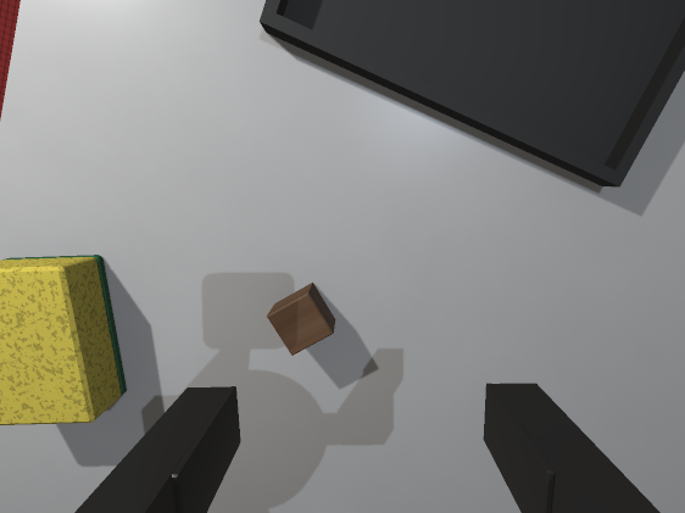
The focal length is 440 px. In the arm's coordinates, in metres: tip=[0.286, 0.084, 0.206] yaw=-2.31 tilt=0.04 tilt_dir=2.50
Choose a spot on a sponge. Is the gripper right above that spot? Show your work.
Sponge: pixel (44, 339)
Going straight down, the gripper lands at: (358, 295)
Offset right in the image ≈ -0.169 m
Offset up in the image ≈ -0.012 m
Image right, in the arm's axes = (cos(yaw), sin(yaw)) = (cos(-2.31), sin(-2.31)) = (-0.674, -0.739)
Image up, in the arm's axes = (-sin(yaw), cos(yaw)) = (0.739, -0.674)
Move = offset right · image right + offset up · image up = -0.169 · (-0.674, -0.739) + (-0.012) · (0.739, -0.674) = (0.105, 0.133) m
New position = tip + move = (0.286, 0.084) + (0.105, 0.133) = (0.391, 0.217) m
Distance to move = √(0.105² + 0.133²) = 0.169 m
Lined up (within 0.02 m)? 0.169 ≥ 0.02, so no
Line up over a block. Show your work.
Block: pixel (302, 319)
Going straight down, the gripper lands at: (358, 295)
Offset right in the image ≈ -0.031 m
Offset up in the image ≈ -0.006 m
Image right, in the arm's axes = (cos(yaw), sin(yaw)) = (cos(-2.31), sin(-2.31)) = (-0.674, -0.739)
Image up, in the arm's axes = (-sin(yaw), cos(yaw)) = (0.739, -0.674)
Move = offset right · image right + offset up · image up = -0.031 · (-0.674, -0.739) + (-0.006) · (0.739, -0.674) = (0.016, 0.027) m
New position = tip + move = (0.286, 0.084) + (0.016, 0.027) = (0.302, 0.111) m
Distance to move = √(0.016² + 0.027²) = 0.031 m
Already lined up (within 0.02 m)? 0.031 ≥ 0.02, so no
